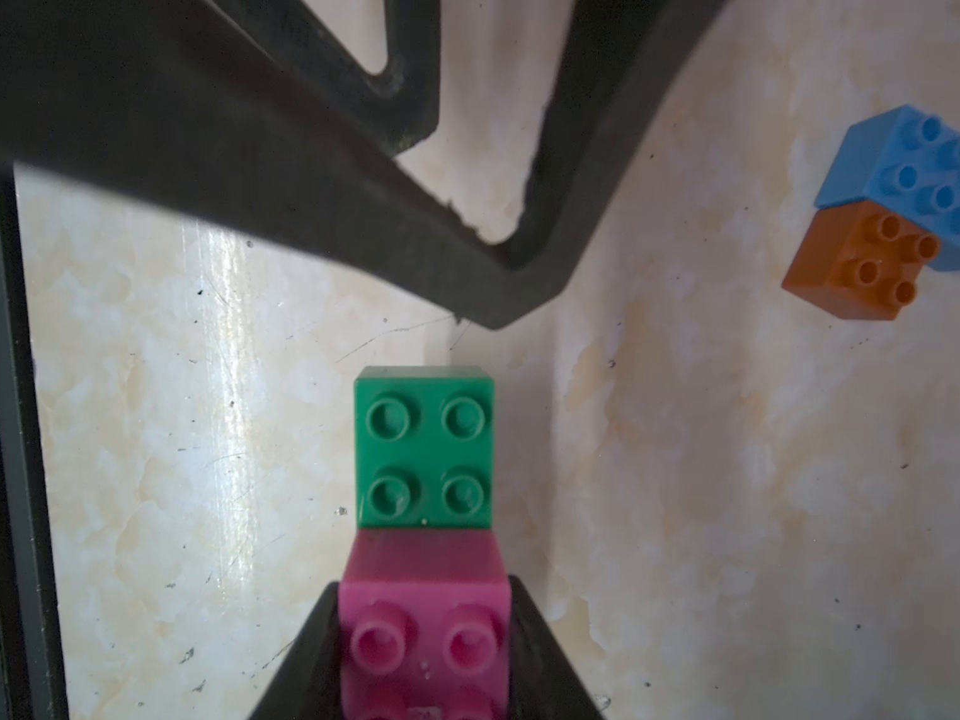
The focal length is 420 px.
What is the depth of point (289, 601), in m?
0.178
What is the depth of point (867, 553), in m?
0.189
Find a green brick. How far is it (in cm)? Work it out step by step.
Position in the image: (423, 451)
Edges: (355, 447), (493, 448)
Span in the image = √((493 − 355)² + (448 − 447)²) = 138 px
Real span ≈ 2.9 cm
Distance from the camera = focal length × real span ÷ span in the image = 420 × 2.9 ÷ 138 = 8.8 cm
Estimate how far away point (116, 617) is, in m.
0.176
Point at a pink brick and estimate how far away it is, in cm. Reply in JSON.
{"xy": [426, 654], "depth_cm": 7.5}
